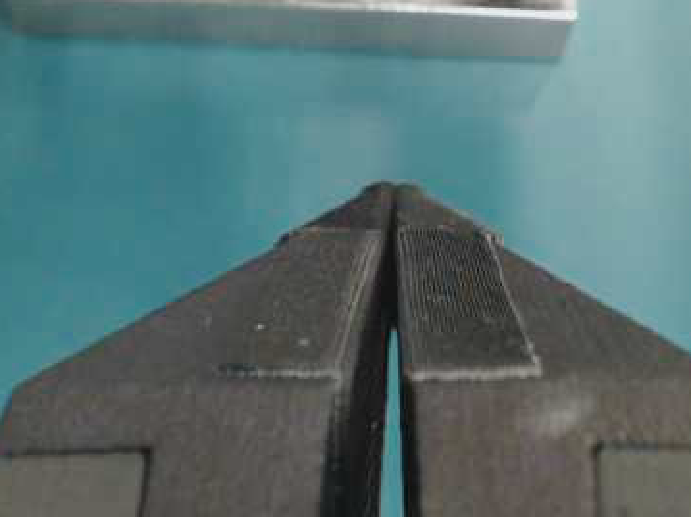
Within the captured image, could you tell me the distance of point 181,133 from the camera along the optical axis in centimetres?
29.1

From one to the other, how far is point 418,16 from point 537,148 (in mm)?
42

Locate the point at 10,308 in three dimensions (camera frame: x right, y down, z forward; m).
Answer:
(-0.074, 0.011, 0.278)

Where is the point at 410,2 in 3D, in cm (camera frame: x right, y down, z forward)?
(1.5, -5.9, 27.7)

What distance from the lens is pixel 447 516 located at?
78 mm

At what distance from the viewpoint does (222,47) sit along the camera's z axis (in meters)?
0.30

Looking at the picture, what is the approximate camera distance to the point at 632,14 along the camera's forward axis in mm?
300

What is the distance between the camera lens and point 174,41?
29.7 cm

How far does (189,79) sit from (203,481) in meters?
0.23

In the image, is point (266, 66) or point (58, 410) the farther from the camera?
point (266, 66)

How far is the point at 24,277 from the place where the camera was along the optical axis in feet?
0.92

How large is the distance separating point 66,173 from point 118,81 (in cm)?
2.6

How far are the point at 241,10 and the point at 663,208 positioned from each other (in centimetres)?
10.8

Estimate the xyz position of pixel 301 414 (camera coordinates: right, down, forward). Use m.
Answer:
(-0.003, 0.011, 0.084)

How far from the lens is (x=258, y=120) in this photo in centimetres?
29.2

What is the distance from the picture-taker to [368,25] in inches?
11.22

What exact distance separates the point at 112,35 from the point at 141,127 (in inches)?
0.99

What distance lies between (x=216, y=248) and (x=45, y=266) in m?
0.04

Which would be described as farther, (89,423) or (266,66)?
(266,66)

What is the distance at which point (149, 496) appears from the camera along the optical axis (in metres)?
0.08
